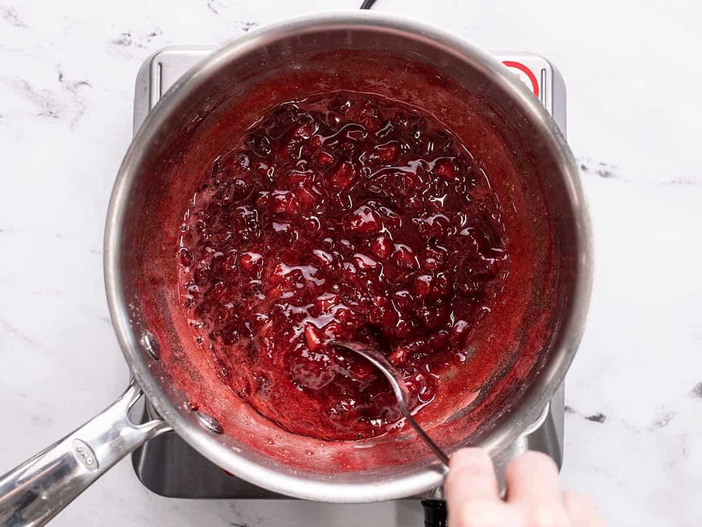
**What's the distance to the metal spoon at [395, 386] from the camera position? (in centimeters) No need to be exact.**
The metal spoon at [395, 386] sits about 42 cm away.

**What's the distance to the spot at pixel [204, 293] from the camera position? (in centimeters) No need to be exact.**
The spot at pixel [204, 293] sits about 44 cm away.

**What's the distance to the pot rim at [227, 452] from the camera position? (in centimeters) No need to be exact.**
The pot rim at [227, 452] sits about 39 cm away.

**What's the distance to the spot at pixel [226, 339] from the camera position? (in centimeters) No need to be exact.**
The spot at pixel [226, 339] sits about 44 cm away.

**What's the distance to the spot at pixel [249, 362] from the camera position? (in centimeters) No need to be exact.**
The spot at pixel [249, 362] sits about 44 cm away.

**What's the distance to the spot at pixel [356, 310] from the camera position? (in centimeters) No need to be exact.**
The spot at pixel [356, 310] sits about 43 cm away.

